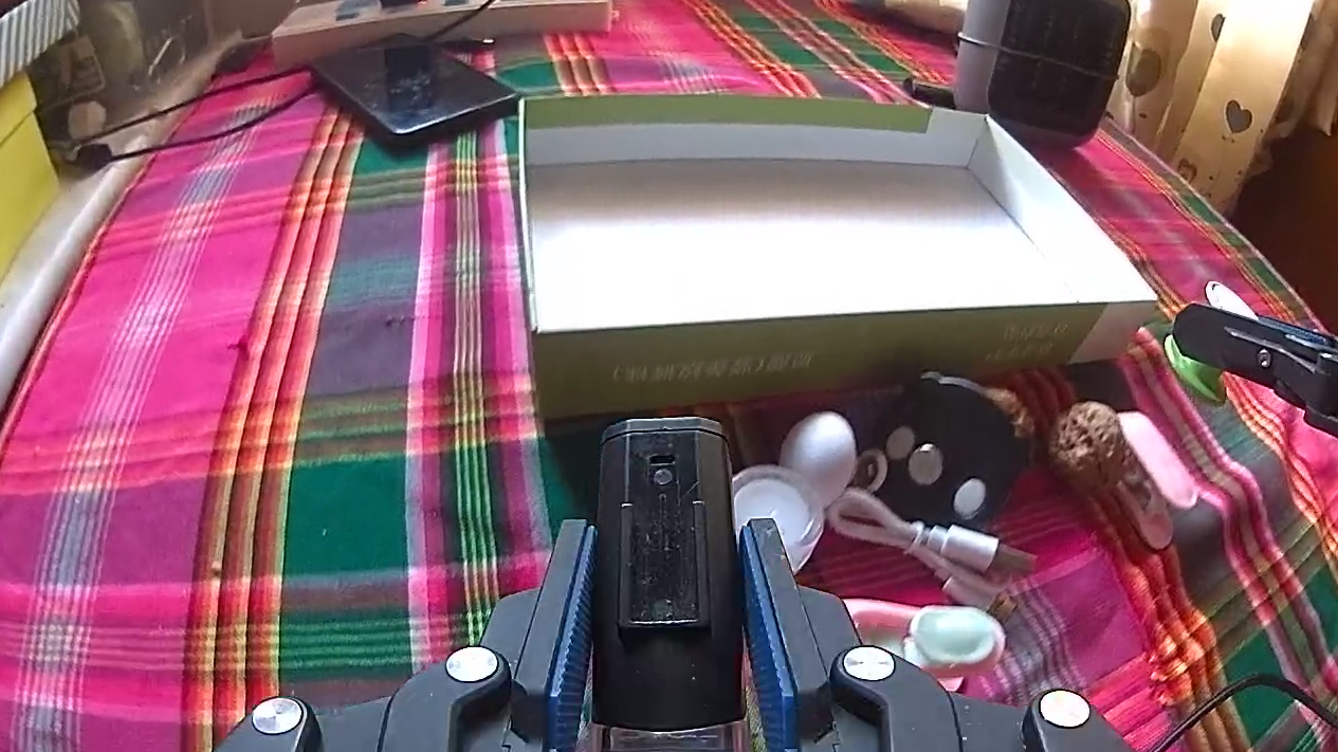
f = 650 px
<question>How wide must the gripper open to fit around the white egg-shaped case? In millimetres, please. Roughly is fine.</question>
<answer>approximately 21 millimetres</answer>
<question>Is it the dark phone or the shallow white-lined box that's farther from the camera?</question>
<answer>the dark phone</answer>
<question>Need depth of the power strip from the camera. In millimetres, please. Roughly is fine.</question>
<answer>approximately 388 millimetres</answer>
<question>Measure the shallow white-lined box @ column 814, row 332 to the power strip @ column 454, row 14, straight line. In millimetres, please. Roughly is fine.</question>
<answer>approximately 368 millimetres</answer>
